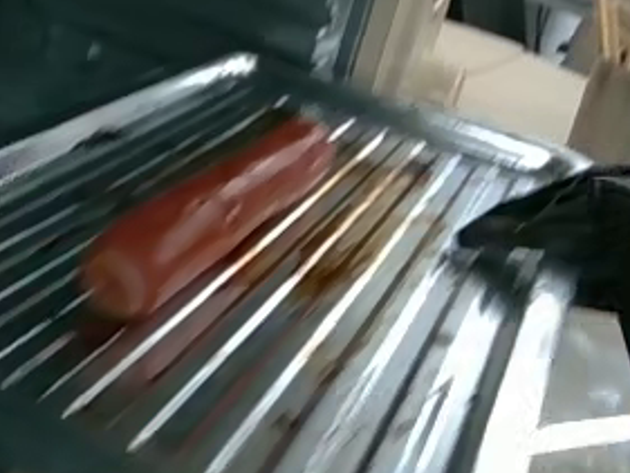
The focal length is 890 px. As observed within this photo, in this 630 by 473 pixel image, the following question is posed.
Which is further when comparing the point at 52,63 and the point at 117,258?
the point at 52,63

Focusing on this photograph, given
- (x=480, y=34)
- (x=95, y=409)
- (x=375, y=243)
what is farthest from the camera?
(x=480, y=34)

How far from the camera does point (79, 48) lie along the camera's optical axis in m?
0.364

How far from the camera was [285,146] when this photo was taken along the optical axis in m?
0.301

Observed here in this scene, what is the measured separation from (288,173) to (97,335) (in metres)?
0.102

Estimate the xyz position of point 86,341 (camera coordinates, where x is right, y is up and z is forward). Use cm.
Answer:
(-5.3, -2.4, 20.5)

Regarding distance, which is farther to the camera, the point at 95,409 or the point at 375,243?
the point at 375,243

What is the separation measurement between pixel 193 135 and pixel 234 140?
0.050 feet

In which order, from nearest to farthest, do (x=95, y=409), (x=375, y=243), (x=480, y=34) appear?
(x=95, y=409), (x=375, y=243), (x=480, y=34)

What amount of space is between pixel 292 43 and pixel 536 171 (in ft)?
0.387

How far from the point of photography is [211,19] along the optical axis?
0.384m

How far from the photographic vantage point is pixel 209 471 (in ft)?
0.575

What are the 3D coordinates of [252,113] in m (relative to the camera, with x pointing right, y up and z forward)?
(-0.025, 0.050, 0.354)

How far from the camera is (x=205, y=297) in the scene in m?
0.234

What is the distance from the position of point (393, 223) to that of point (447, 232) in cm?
1.8

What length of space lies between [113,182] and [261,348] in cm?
9.1

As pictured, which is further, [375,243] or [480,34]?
[480,34]

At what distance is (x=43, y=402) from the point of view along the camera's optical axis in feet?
0.603

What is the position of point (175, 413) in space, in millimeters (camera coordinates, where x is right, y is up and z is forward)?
(-30, -37, 190)

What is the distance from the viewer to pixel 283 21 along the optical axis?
38.6 centimetres

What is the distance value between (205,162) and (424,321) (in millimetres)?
104

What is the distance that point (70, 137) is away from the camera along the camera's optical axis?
0.994 ft

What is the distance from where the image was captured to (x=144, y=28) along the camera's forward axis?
0.375 metres
